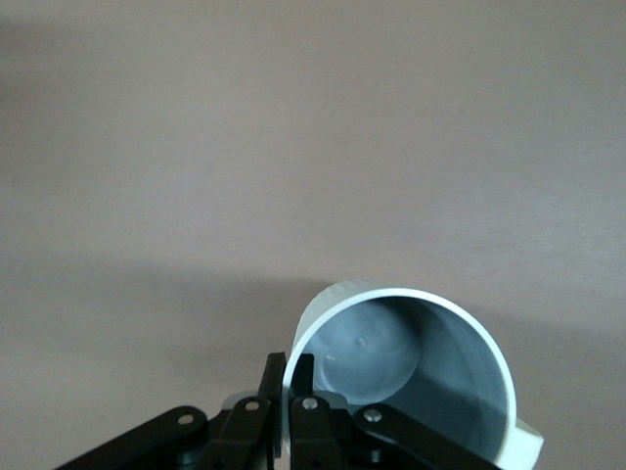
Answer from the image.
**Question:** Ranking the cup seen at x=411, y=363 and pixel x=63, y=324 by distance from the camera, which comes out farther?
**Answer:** Pixel x=63, y=324

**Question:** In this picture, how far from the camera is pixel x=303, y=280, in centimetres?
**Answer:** Around 29.0 cm

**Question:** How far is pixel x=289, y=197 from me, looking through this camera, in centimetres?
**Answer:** Around 29.7 cm

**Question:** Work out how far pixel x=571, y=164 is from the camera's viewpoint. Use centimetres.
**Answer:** Around 26.6 cm

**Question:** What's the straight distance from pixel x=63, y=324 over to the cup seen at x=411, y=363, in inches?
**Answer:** Around 11.4 in

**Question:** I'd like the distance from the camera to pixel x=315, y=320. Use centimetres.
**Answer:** Around 13.7 cm

